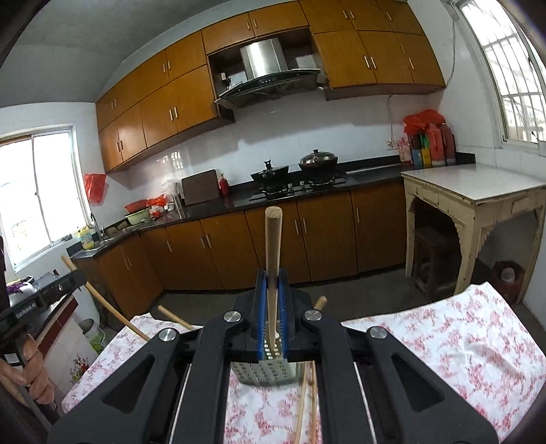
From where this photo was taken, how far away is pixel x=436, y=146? Around 1.25 m.
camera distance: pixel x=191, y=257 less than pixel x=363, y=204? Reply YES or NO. NO.
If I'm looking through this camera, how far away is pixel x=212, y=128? Around 1.82 m.
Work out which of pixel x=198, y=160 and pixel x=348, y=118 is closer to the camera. Pixel x=348, y=118.
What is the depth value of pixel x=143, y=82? Around 1.46 m.
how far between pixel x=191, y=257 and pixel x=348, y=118 Around 1.88 m.
